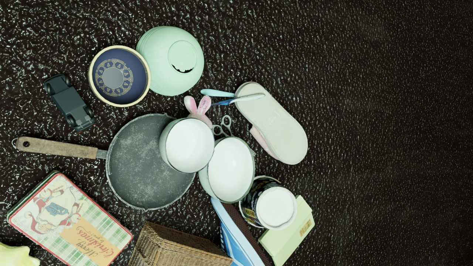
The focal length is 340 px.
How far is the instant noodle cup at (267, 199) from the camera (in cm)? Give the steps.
Edge pixels: (238, 203), (296, 203)
Actual size across the view ≈ 14.5 cm
Size in the image = 296 - 238 = 58 px
Depth = focal length * actual size / size in the image = 340 * 14.5 / 58 = 85.0 cm
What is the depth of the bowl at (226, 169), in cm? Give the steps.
Edge pixels: (227, 137), (227, 203)
Actual size across the view ≈ 15.6 cm
Size in the image = 203 - 137 = 66 px
Depth = focal length * actual size / size in the image = 340 * 15.6 / 66 = 80.4 cm
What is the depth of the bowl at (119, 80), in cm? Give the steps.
Edge pixels: (87, 76), (150, 76)
Actual size across the view ≈ 12.1 cm
Size in the image = 150 - 87 = 63 px
Depth = focal length * actual size / size in the image = 340 * 12.1 / 63 = 65.3 cm
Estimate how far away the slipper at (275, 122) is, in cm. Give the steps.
Edge pixels: (238, 87), (302, 159)
Actual size across the view ≈ 25.2 cm
Size in the image = sqrt((302 - 238)^2 + (159 - 87)^2) = 96 px
Depth = focal length * actual size / size in the image = 340 * 25.2 / 96 = 89.2 cm
